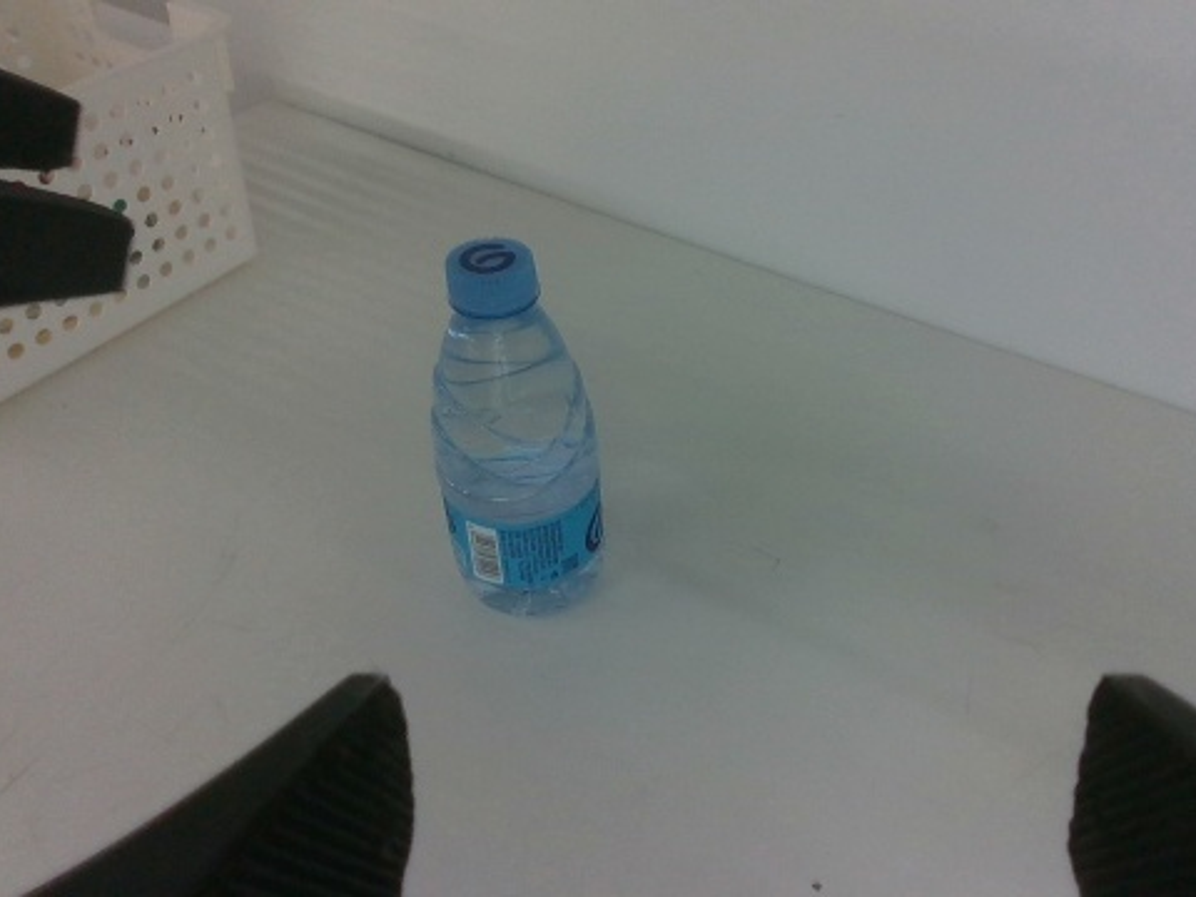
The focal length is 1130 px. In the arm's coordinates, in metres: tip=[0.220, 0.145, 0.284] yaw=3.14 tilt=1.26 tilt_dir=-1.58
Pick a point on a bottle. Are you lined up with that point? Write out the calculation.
Bottle: at (509, 414)
Spot straight below the gripper: below the picture
Gap right in the picture ≈ -0.073 m
Gap up in the picture ≈ 0.261 m
Picture right, in the arm's axes = (cos(yaw), sin(yaw)) = (cos(3.14), sin(3.14)) = (-1.000, 0.002)
Picture up, in the arm's axes = (-sin(yaw), cos(yaw)) = (-0.002, -1.000)
Move = gap right × picture right + gap up × picture up = -0.073 × (-1.000, 0.002) + 0.261 × (-0.002, -1.000) = (0.072, -0.261) m
Target = tip + move = (0.220, 0.145) + (0.072, -0.261) = (0.292, -0.116) m
Distance to move = √(0.072² + (-0.261)²) = 0.271 m
Lined up (within 0.02 m)? 0.271 ≥ 0.02, so no
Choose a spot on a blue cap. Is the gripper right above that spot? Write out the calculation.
Blue cap: at (494, 287)
Spot straight below the gripper: below the picture
Gap right in the picture ≈ -0.074 m
Gap up in the picture ≈ 0.267 m
Picture right, in the arm's axes = (cos(yaw), sin(yaw)) = (cos(3.14), sin(3.14)) = (-1.000, 0.002)
Picture up, in the arm's axes = (-sin(yaw), cos(yaw)) = (-0.002, -1.000)
Move = gap right × picture right + gap up × picture up = -0.074 × (-1.000, 0.002) + 0.267 × (-0.002, -1.000) = (0.073, -0.267) m
Target = tip + move = (0.220, 0.145) + (0.073, -0.267) = (0.293, -0.122) m
Distance to move = √(0.073² + (-0.267)²) = 0.277 m
Lined up (within 0.02 m)? 0.277 ≥ 0.02, so no
